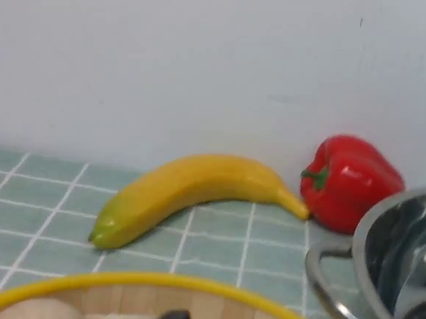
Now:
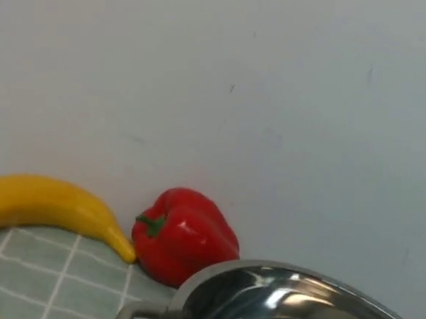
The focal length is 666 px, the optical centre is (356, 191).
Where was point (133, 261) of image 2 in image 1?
[307, 217]
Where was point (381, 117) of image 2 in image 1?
out of view
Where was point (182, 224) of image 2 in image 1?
[345, 170]
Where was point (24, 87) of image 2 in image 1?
[171, 73]
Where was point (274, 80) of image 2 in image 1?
[402, 2]
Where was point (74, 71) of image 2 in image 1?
[211, 45]
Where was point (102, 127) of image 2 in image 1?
[249, 94]
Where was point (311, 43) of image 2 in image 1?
out of view
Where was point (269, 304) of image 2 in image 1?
out of view
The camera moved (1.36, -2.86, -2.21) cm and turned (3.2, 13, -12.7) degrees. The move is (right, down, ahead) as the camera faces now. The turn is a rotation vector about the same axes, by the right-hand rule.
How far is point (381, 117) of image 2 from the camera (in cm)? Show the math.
Same point in image 1: out of view, so can't triangulate
Depth by eye ≈ 58.3 cm
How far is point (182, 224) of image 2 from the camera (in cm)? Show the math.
Same point in image 1: (345, 170)
Lens distortion: small
With the camera's turn undone = (345, 170) rotated by (-3.2, -13, 12.7) degrees = (193, 188)
Disparity in y = 188 - 224 = -36 px
Pixels from centre = 188 - 191 = -3 px
Depth = (focal length * move down - pixels from centre * move ahead) / disparity = (666 * (-2.86) - (-3) * (-2.21)) / (-36) = (-1904.76 - 6.63) / (-36) = -1911.39 / (-36) = 53.1 cm
